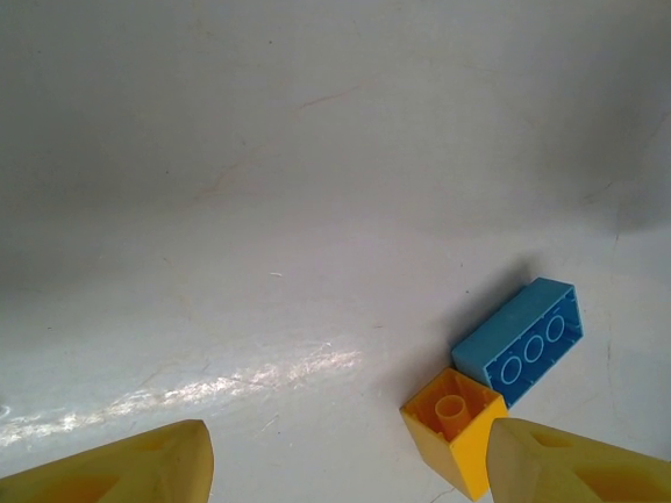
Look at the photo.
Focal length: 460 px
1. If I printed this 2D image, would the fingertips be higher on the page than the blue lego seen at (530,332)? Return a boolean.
False.
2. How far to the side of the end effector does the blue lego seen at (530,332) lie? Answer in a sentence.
I'd say 0.082 m to the right.
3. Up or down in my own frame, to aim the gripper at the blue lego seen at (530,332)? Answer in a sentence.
To aim directly at the blue lego seen at (530,332), the end effector must shift, in its own frame, down.
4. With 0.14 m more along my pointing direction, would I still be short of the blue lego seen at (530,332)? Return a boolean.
false
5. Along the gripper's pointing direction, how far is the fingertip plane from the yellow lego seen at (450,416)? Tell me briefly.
Roughly 0.077 m.
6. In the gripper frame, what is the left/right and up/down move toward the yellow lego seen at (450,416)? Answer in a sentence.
It's 0.043 m to the right and 0.065 m down.
